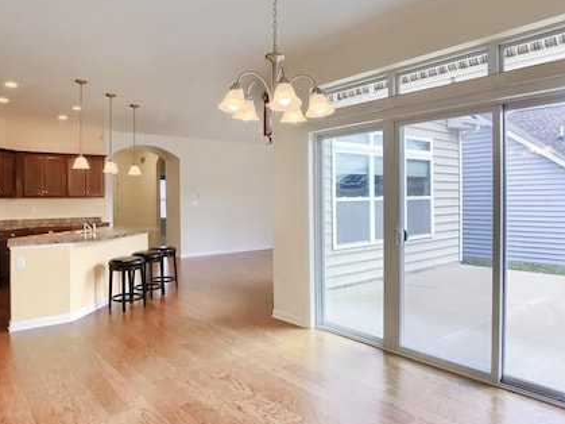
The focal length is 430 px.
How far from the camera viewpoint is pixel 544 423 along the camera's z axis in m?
2.63

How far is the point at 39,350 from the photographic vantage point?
4095mm

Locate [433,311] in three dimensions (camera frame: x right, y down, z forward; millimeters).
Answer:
(1308, 851, 3718)

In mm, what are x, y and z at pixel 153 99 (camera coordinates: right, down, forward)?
(-1860, -1632, 6203)

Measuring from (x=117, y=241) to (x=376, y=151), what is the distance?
3.88 meters

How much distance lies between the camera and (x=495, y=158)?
3082mm

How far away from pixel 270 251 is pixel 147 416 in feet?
25.9

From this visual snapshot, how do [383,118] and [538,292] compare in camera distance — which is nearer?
[538,292]

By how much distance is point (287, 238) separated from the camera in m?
4.80

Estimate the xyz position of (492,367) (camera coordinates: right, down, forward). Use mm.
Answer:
(1556, 1145, 3181)

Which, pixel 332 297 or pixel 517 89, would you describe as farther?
pixel 332 297

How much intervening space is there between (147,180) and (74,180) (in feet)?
11.5

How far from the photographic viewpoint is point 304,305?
4653mm

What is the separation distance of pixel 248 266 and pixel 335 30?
18.5 ft

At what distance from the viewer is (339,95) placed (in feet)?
14.2

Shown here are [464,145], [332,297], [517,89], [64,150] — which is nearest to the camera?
[517,89]

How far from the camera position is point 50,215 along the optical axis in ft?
27.1

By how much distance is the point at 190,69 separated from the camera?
4.80 meters

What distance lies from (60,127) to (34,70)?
3.79 metres

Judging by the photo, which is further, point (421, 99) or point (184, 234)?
point (184, 234)

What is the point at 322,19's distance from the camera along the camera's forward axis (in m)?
3.46

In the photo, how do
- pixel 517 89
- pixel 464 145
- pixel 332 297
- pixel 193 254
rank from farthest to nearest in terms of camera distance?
1. pixel 193 254
2. pixel 332 297
3. pixel 464 145
4. pixel 517 89

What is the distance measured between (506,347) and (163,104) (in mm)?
5505
